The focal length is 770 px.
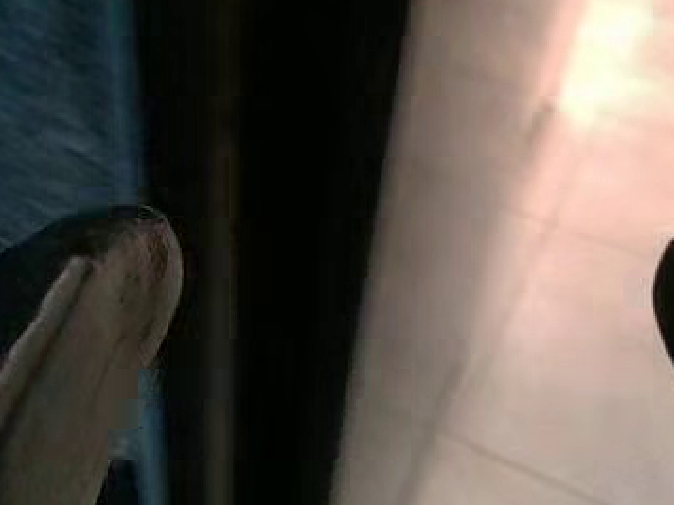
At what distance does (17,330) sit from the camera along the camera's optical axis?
0.220ft

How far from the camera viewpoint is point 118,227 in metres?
0.09

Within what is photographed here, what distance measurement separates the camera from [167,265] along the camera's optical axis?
102mm

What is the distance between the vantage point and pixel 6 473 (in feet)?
0.20

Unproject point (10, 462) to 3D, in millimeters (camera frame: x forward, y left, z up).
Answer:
(62, 25, -16)

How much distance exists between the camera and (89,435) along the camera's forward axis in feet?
0.26

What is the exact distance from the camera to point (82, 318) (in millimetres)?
74

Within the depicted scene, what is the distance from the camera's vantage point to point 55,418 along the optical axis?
0.07 metres

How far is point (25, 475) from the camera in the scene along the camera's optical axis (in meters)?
0.07

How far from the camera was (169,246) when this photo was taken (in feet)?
0.34
